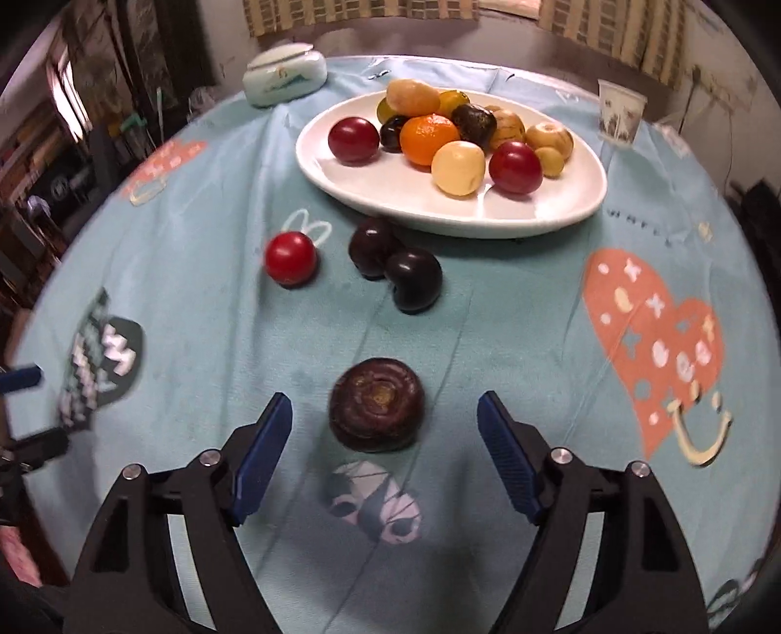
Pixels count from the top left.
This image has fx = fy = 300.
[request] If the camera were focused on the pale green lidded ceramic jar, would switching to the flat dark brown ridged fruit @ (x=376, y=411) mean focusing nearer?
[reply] yes
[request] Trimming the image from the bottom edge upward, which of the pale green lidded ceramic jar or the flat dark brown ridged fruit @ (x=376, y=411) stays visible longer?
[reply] the pale green lidded ceramic jar
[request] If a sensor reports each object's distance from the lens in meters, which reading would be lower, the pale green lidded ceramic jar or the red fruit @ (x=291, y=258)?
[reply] the red fruit
